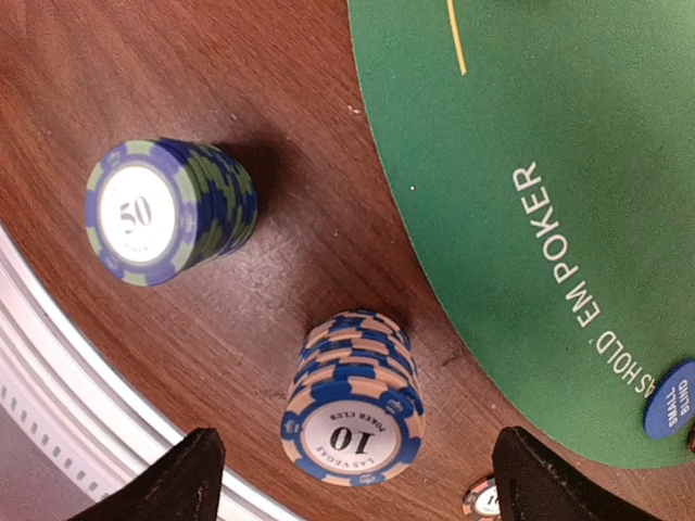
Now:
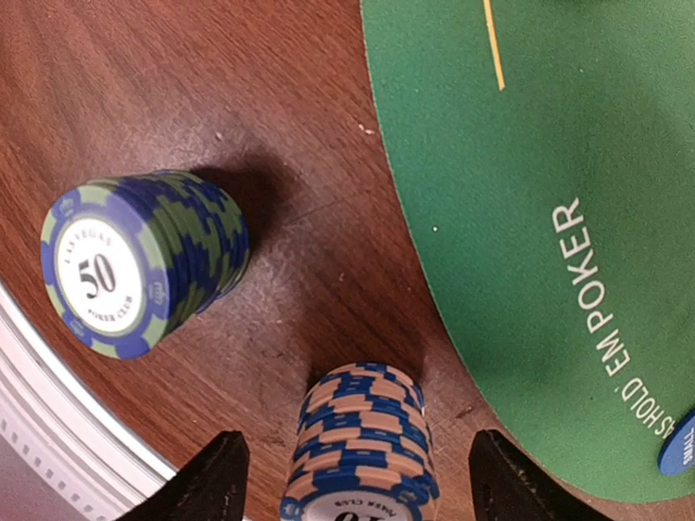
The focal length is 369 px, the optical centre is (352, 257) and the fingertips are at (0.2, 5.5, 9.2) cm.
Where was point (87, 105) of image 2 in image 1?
[117, 94]
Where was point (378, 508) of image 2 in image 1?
[369, 421]
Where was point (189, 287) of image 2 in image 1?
[212, 222]
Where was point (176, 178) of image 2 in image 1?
[201, 144]
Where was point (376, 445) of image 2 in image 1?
[365, 360]
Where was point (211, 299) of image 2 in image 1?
[225, 246]
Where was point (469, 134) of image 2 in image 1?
[438, 110]
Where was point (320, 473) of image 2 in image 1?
[317, 384]
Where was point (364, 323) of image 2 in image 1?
[355, 273]
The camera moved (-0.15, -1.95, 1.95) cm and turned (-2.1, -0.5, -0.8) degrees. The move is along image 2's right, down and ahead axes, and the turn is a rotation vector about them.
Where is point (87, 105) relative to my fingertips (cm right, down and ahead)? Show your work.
Same point in image 1: (117, 94)
Lens distortion: too large to triangulate
Depth ≈ 9.8 cm
Right of the camera ≈ -9.3 cm
Down from the camera ≈ -5.3 cm
Offset = (right, down, depth) - fingertips = (-9.3, -5.3, 9.8) - (0.2, 5.5, 9.2) = (-9.5, -10.8, 0.6) cm
Is that point where the fingertips would close? no
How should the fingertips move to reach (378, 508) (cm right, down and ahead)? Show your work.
Same point in image 1: (369, 421)
Lens distortion: too large to triangulate
Depth ≈ 7.3 cm
Right of the camera ≈ 0.6 cm
Down from the camera ≈ 5.9 cm
Offset = (right, down, depth) - fingertips = (0.6, 5.9, 7.3) - (0.2, 5.5, 9.2) = (0.4, 0.4, -1.9) cm
Is that point where the fingertips would close? yes
